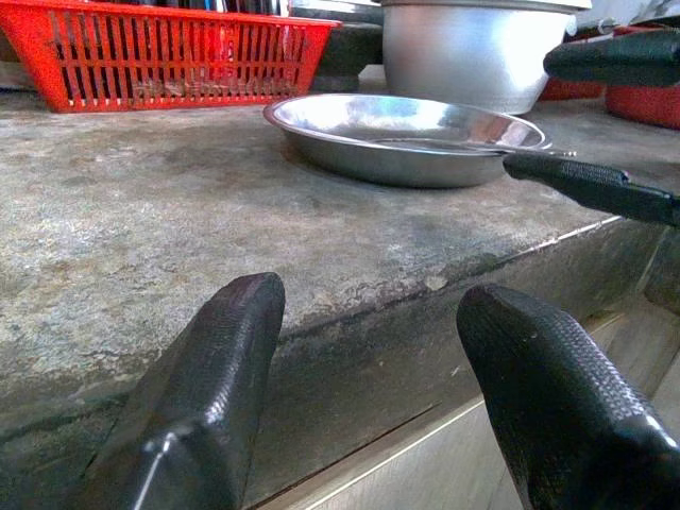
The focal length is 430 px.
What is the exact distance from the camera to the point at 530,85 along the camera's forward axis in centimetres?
46.3

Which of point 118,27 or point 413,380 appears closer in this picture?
point 413,380

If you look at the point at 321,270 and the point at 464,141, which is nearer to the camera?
the point at 321,270

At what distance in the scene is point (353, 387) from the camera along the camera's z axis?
0.511ft

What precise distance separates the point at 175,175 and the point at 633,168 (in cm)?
32.9

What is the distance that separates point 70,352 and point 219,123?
285 millimetres

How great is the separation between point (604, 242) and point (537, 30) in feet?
0.948

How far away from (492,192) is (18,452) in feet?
0.776

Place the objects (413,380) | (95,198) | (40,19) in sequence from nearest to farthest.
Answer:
(413,380) < (95,198) < (40,19)

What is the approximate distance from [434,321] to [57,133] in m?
0.293

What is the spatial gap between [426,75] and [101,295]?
42.0cm

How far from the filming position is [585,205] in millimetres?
189

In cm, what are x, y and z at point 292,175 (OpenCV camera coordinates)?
(-2.9, -4.6, 25.1)

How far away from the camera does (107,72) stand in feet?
1.177

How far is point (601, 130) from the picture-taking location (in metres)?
0.460

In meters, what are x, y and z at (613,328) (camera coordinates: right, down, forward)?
(0.195, 0.054, 0.309)

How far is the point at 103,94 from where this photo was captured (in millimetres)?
366

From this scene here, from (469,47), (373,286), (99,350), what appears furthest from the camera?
(469,47)

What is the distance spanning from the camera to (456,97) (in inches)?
18.12

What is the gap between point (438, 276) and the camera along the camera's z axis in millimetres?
164

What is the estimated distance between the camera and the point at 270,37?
0.413m

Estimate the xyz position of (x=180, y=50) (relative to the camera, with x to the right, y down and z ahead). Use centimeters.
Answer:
(-14.2, -17.9, 37.8)

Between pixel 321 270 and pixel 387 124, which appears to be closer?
pixel 321 270
